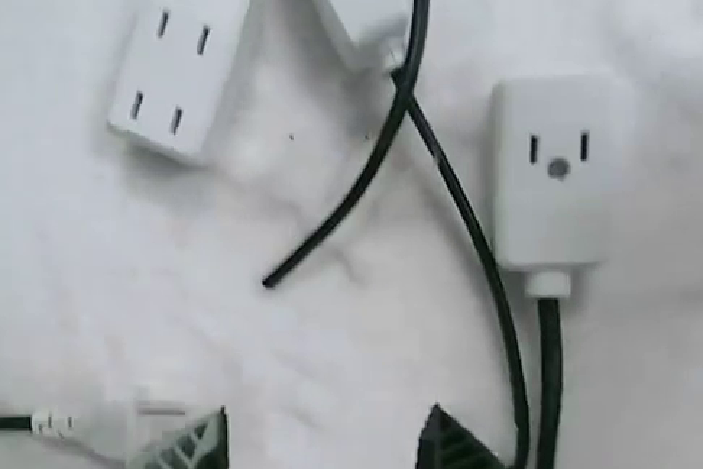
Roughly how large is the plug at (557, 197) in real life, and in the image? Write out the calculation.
Physical size ≈ 5.5 cm
Endpoints: (556, 77), (558, 297)
Size in the image = √((558 - 556)² + (297 - 77)²) = 220 px
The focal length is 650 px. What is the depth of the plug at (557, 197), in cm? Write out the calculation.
Depth = focal length · physical size / size in the image = 650 · 5.5 / 220 = 16.2 cm
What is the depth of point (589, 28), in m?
0.180
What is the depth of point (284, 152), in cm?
19.4
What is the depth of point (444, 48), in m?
0.186
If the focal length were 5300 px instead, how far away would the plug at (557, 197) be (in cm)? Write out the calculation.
Depth = focal length · physical size / size in the image = 5300 · 5.5 / 220 = 132.5 cm
